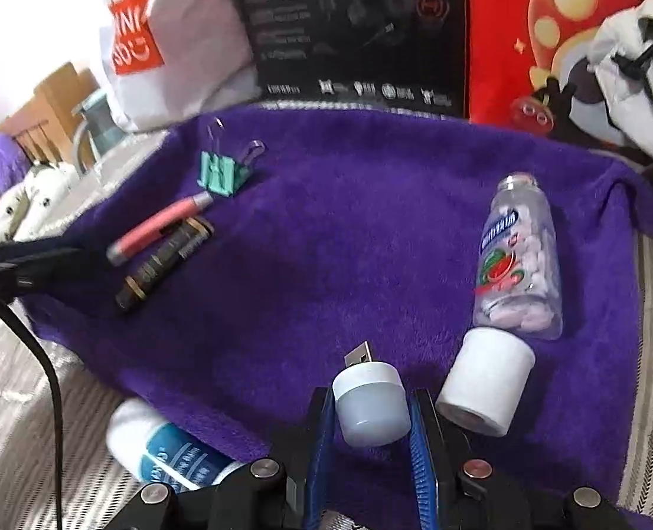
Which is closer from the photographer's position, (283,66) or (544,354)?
(544,354)

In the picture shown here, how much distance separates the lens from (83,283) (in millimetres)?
220

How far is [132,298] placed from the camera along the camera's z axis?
0.198m

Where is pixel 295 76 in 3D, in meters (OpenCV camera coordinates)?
(-0.035, -0.185, 0.321)

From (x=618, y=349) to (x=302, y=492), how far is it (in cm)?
11.9

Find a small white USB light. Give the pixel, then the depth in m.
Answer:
(370, 407), 0.109 m

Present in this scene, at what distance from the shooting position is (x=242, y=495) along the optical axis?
66 millimetres

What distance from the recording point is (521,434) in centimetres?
11.3

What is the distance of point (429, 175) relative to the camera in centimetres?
21.4

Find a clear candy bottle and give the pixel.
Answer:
(521, 260)

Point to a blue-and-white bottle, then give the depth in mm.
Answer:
(169,460), 110 mm

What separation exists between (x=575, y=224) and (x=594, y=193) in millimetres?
22

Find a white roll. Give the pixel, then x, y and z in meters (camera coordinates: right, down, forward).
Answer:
(485, 384), at (0.052, 0.039, 0.106)

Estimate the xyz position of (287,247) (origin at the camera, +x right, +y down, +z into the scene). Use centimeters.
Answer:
(-2.2, -1.0, 20.3)

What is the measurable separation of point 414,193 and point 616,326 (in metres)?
0.136

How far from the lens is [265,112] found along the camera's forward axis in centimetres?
26.1

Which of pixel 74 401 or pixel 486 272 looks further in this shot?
pixel 74 401

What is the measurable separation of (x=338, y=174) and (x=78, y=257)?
19.4 centimetres

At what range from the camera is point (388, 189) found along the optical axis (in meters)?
0.216

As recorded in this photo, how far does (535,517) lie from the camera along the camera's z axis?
0.055 meters

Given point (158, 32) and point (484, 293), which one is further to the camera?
point (158, 32)
